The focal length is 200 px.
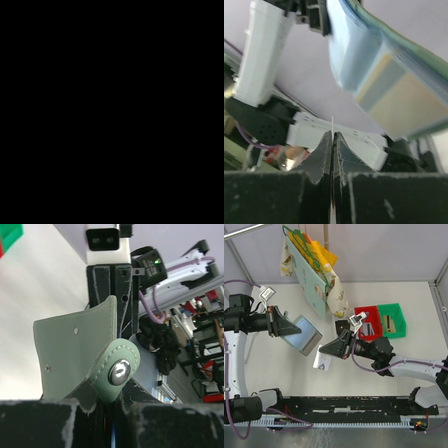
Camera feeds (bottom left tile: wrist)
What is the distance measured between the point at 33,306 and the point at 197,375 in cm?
445.0

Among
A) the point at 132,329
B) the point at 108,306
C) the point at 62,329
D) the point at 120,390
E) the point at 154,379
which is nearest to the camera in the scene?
the point at 120,390

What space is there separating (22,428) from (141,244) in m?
0.89

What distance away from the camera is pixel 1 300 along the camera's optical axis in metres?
0.49

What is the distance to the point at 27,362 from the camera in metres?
0.49

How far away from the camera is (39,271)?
61.8 cm

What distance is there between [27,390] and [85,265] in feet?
1.84

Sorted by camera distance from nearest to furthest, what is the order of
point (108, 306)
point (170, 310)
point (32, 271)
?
1. point (108, 306)
2. point (32, 271)
3. point (170, 310)

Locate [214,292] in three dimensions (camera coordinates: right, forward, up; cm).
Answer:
(55.5, 109.2, 23.8)

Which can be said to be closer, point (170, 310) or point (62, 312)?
point (62, 312)

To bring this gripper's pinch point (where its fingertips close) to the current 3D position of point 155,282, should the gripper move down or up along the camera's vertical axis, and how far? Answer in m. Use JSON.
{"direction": "up", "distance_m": 0.110}

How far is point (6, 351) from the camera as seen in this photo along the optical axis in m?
0.46

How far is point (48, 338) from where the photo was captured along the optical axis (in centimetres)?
19.4

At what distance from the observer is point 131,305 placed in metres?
0.29

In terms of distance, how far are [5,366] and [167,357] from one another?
792 mm

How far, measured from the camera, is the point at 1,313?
480mm

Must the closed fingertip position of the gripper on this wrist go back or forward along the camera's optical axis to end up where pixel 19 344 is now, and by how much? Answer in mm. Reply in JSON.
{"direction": "forward", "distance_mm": 337}

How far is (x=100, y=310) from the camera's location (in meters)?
0.13

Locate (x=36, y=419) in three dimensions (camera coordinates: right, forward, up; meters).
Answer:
(-0.012, 0.032, -0.013)

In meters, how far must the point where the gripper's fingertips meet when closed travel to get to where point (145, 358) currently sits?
0.82

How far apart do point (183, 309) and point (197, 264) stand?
4.009 feet

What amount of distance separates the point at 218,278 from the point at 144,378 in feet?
1.75

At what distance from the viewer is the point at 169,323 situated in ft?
5.03

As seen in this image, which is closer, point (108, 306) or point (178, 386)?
point (108, 306)

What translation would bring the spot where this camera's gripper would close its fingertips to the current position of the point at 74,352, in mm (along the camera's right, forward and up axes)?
(-29, 12, 5)

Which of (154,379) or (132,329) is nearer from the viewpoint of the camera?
(132,329)

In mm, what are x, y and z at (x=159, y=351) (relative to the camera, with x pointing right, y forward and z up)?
(242, 1033, -82)
